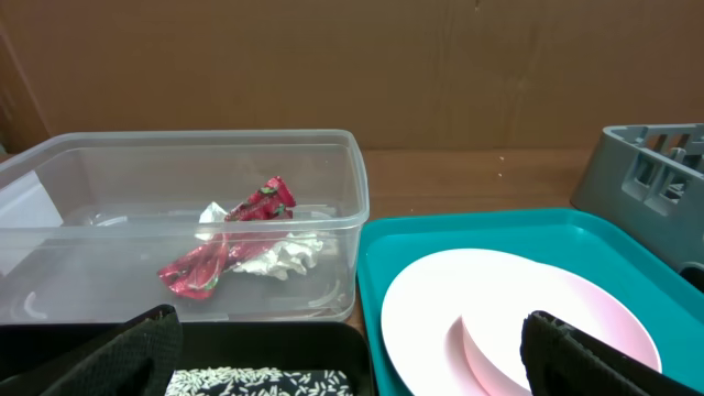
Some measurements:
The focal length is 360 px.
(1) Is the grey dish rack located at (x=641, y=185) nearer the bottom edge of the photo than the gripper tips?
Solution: no
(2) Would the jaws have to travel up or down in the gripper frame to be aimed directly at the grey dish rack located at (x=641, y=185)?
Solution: down
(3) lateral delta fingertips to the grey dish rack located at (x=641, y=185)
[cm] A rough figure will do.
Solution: right by 31 cm
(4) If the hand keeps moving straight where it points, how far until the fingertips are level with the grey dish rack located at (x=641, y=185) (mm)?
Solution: 283 mm
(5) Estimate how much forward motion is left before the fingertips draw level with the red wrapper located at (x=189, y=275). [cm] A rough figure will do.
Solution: 14 cm
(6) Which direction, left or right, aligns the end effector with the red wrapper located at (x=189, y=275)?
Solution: left
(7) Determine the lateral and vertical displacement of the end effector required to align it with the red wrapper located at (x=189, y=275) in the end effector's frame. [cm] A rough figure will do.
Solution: left by 12 cm, then down by 10 cm
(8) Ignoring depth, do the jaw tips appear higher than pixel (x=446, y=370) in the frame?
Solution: yes
